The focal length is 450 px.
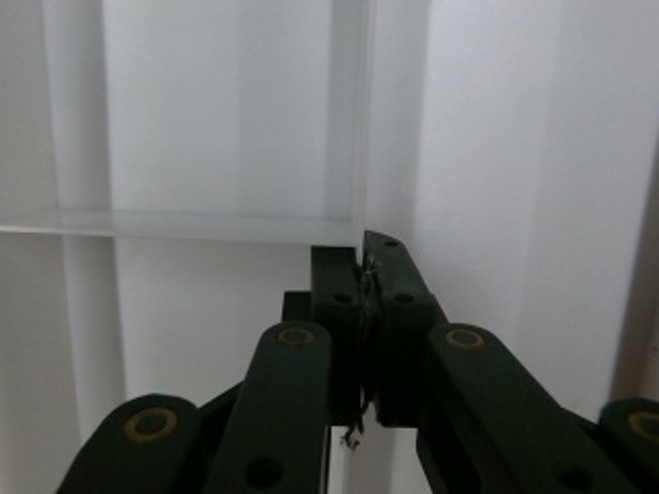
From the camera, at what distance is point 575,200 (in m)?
0.161

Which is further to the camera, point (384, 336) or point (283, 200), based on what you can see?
point (283, 200)

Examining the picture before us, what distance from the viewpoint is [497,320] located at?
170 millimetres

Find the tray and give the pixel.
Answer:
(365, 124)

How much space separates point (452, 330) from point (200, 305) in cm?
11.9

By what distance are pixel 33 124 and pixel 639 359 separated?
241 mm

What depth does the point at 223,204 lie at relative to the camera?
0.168 m

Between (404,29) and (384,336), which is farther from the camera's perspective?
(404,29)

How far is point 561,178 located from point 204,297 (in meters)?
0.138

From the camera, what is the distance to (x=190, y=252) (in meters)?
0.170

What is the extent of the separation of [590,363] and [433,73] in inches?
4.84

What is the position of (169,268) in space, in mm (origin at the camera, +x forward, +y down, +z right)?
(172, 8, -62)

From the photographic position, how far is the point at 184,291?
173 mm

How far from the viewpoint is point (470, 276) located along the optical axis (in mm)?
168

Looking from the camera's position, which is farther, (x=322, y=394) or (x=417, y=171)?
(x=417, y=171)

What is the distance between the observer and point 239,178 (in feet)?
0.546

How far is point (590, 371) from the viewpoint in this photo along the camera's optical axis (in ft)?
0.563

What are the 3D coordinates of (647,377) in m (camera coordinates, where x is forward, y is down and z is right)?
(0.171, 0.049, 0.120)
